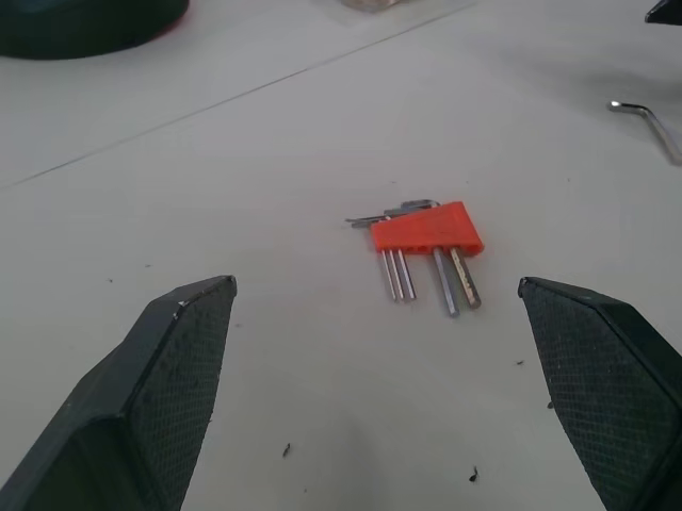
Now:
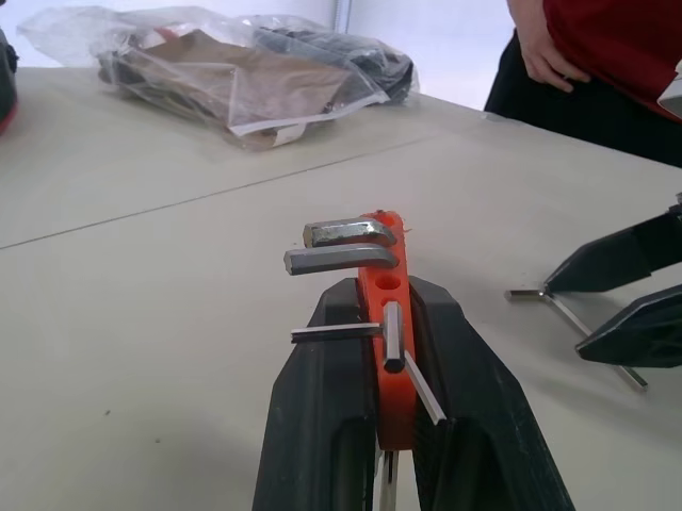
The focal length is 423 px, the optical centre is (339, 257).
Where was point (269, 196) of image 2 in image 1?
[397, 49]
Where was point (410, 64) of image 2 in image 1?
out of view
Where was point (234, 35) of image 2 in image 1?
out of view
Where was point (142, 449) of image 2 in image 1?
[385, 186]
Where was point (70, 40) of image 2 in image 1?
out of view
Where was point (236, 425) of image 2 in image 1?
[429, 177]
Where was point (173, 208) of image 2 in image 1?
[334, 62]
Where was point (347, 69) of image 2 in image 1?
out of view
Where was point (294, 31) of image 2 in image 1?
out of view
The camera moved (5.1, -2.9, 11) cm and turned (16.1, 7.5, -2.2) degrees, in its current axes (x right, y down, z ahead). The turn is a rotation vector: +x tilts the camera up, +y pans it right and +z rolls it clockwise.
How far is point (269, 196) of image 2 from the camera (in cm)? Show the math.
Same point in image 1: (397, 49)
Lens distortion: small
With the camera's turn undone = (397, 49) rotated by (-16.1, -7.5, 2.2) degrees = (343, 184)
Parallax in x = 343 - 269 = 74 px
Pixels from centre = 343 - 339 = 4 px
Depth = (focal length * move right - pixels from centre * move ahead) / parallax = (423 * 5.1 - 4 * 11) / 74 = (2157.3 - 44) / 74 = 2113.3 / 74 = 28.6 cm
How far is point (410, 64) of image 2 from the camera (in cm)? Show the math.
Same point in image 1: out of view, so can't triangulate
Depth by eye: about 57.6 cm
